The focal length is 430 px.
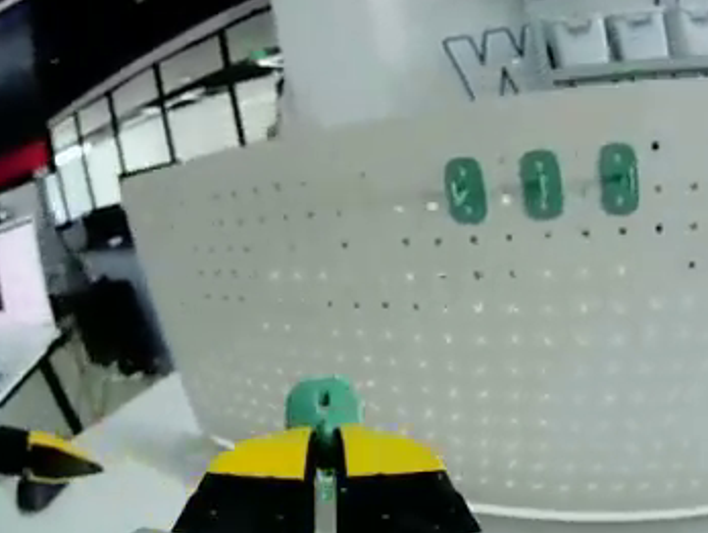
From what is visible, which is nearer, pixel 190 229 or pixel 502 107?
pixel 502 107

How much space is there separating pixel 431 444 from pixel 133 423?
49.2 centimetres

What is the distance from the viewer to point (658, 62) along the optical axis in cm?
146.9

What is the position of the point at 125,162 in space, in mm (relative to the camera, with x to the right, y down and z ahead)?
(-2803, -1242, 4682)

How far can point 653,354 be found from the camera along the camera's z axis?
25.1 cm

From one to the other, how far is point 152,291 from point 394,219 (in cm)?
34.2

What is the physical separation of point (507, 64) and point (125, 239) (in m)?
2.687

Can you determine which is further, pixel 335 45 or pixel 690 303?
pixel 335 45

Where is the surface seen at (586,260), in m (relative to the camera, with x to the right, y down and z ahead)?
(0.153, -0.001, 0.256)

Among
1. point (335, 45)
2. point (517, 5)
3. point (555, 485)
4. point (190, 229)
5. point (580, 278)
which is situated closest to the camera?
point (580, 278)

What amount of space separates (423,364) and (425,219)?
121 mm

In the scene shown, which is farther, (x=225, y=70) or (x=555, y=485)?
(x=225, y=70)

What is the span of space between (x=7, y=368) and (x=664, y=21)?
101.42 inches

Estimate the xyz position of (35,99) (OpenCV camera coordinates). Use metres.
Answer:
(-0.521, -0.265, 0.529)

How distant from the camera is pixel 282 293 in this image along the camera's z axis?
387mm

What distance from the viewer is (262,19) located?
3.404 metres

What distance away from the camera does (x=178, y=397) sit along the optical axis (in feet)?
2.222

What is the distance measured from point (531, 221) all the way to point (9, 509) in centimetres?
70.9

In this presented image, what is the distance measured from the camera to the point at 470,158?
0.880 ft

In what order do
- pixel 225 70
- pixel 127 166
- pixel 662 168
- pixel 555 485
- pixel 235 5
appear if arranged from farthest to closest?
pixel 127 166
pixel 225 70
pixel 235 5
pixel 555 485
pixel 662 168

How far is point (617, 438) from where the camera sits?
28.3 centimetres

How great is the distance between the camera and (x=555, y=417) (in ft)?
0.996

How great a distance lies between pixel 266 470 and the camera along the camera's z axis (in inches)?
3.25
